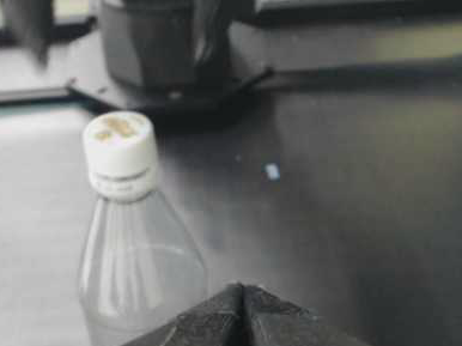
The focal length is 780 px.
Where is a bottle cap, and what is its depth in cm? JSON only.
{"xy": [117, 139], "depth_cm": 35.1}
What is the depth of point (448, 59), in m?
0.827
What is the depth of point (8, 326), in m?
0.563
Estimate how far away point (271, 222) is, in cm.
63.0
